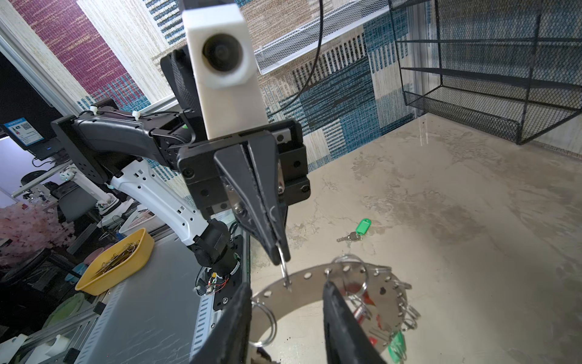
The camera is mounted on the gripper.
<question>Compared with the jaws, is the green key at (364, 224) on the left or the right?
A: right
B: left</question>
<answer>A</answer>
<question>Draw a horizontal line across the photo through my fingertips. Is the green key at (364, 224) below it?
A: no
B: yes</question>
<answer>A</answer>
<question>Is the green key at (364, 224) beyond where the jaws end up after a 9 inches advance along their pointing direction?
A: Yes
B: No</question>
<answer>A</answer>
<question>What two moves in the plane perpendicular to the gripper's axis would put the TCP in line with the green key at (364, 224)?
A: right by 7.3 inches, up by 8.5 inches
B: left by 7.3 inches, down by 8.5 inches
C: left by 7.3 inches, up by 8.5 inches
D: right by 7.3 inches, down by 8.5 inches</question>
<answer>D</answer>
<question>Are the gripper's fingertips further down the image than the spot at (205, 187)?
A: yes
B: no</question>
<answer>A</answer>
